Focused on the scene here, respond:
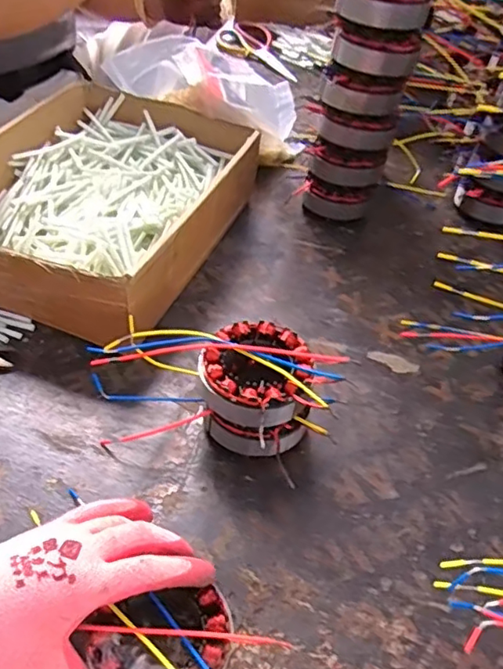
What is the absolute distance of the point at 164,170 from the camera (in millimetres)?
662

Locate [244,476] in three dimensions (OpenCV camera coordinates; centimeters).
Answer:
(-0.6, 11.2, 44.7)

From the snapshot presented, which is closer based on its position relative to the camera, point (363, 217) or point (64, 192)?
point (64, 192)

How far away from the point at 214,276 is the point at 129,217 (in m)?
0.110

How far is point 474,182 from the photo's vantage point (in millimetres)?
725

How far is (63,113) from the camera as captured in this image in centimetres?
68.3

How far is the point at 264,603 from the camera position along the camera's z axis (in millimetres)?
378

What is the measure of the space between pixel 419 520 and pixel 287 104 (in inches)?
18.59

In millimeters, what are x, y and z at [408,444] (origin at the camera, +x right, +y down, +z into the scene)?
(130, 93, 489)

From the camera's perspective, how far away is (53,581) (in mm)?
288

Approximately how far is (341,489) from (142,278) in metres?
0.236

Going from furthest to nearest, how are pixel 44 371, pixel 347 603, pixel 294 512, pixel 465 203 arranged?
1. pixel 465 203
2. pixel 44 371
3. pixel 294 512
4. pixel 347 603

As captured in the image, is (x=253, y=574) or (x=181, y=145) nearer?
(x=253, y=574)

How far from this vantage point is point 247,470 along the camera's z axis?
1.476 ft

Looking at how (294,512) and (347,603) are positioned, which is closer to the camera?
(347,603)

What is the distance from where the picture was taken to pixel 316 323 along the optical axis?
58.8 centimetres

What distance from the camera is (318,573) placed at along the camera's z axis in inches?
15.66

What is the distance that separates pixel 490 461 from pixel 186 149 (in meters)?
0.466

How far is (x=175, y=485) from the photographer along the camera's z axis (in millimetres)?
434

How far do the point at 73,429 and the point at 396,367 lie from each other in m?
0.300

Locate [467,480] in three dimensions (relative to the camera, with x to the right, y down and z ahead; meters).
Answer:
(0.171, 0.118, 0.468)

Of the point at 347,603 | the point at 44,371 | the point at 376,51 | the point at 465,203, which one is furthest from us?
the point at 465,203

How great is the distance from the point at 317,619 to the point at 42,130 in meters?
0.580
